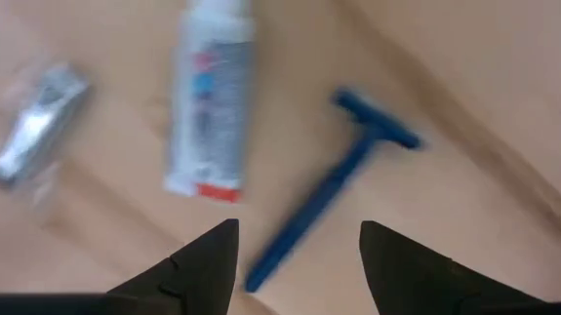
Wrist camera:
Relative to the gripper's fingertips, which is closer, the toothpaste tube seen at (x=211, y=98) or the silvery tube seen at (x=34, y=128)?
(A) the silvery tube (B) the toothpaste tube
(B) the toothpaste tube
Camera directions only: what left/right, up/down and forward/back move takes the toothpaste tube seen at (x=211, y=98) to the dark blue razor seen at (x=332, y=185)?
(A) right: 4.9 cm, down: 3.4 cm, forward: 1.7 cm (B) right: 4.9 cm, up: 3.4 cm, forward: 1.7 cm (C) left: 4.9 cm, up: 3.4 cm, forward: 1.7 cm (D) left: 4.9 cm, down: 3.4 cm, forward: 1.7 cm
(A) right: 4.9 cm, down: 3.4 cm, forward: 1.7 cm
